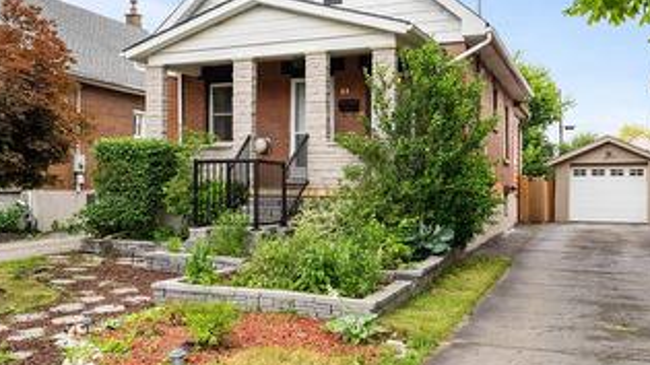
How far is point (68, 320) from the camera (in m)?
6.439
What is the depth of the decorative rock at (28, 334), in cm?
591.0
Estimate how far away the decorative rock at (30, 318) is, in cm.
654.3
